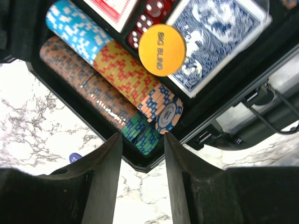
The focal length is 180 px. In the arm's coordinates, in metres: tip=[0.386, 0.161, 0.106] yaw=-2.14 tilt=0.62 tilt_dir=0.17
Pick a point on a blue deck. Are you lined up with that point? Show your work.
Blue deck: at (219, 32)
Spot straight below the gripper: (166, 112)
Gap right in the picture ≈ 0.042 m
Gap up in the picture ≈ 0.077 m
Picture right, in the arm's axes = (cos(yaw), sin(yaw)) = (cos(-2.14), sin(-2.14)) = (-0.539, -0.842)
Picture up, in the arm's axes = (-sin(yaw), cos(yaw)) = (0.842, -0.539)
Move = gap right × picture right + gap up × picture up = 0.042 × (-0.539, -0.842) + 0.077 × (0.842, -0.539) = (0.042, -0.077) m
Target = tip + move = (0.386, 0.161) + (0.042, -0.077) = (0.428, 0.084) m
Length of the move = √(0.042² + (-0.077)²) = 0.088 m
Lined up (within 0.02 m)? 0.088 ≥ 0.02, so no
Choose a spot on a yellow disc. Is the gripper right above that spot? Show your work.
Yellow disc: at (162, 49)
Spot straight below the gripper: (166, 112)
Gap right in the picture ≈ -0.007 m
Gap up in the picture ≈ 0.062 m
Picture right, in the arm's axes = (cos(yaw), sin(yaw)) = (cos(-2.14), sin(-2.14)) = (-0.539, -0.842)
Picture up, in the arm's axes = (-sin(yaw), cos(yaw)) = (0.842, -0.539)
Move = gap right × picture right + gap up × picture up = -0.007 × (-0.539, -0.842) + 0.062 × (0.842, -0.539) = (0.056, -0.028) m
Target = tip + move = (0.386, 0.161) + (0.056, -0.028) = (0.442, 0.133) m
Length of the move = √(0.056² + (-0.028)²) = 0.063 m
Lined up (within 0.02 m)? 0.063 ≥ 0.02, so no
